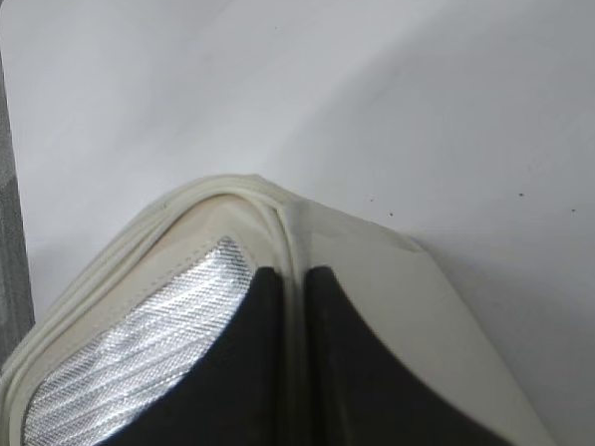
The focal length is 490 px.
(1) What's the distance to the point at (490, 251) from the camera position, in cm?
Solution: Around 23.3 cm
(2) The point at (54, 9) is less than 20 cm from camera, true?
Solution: No
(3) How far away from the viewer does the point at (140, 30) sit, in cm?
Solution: Around 40.6 cm
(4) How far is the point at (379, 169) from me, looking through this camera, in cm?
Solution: Around 27.0 cm
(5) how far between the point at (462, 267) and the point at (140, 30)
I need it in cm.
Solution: Around 32.6 cm
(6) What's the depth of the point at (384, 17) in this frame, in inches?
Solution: Around 11.0 in
